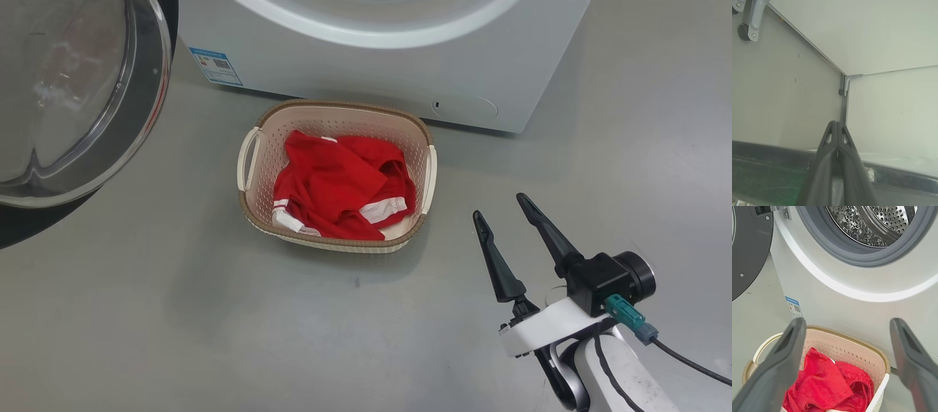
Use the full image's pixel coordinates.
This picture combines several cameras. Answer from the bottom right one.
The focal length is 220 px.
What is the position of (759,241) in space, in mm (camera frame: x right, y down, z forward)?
(-178, -159, 518)

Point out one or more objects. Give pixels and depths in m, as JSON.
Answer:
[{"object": "wide-open washing machine door", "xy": [747, 256], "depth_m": 0.511}]

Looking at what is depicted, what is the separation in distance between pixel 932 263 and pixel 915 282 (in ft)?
0.161

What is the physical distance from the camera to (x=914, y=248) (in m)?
0.391

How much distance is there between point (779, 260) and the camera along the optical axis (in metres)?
0.618

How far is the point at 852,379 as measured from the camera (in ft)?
1.610

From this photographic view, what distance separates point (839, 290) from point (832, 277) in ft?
0.122

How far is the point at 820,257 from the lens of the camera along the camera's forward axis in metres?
0.520

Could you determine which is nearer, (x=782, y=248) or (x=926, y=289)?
(x=926, y=289)

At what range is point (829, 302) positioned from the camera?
57.5 centimetres

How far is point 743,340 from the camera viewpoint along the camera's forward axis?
31.98 inches

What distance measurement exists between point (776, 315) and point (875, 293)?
553 millimetres

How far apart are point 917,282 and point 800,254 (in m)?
0.289

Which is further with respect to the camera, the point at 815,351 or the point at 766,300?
the point at 766,300

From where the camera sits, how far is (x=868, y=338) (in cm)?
56.2

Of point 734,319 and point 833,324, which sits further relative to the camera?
point 734,319

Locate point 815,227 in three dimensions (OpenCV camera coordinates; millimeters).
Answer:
(-42, -175, 475)

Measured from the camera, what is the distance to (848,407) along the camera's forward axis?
0.465 m
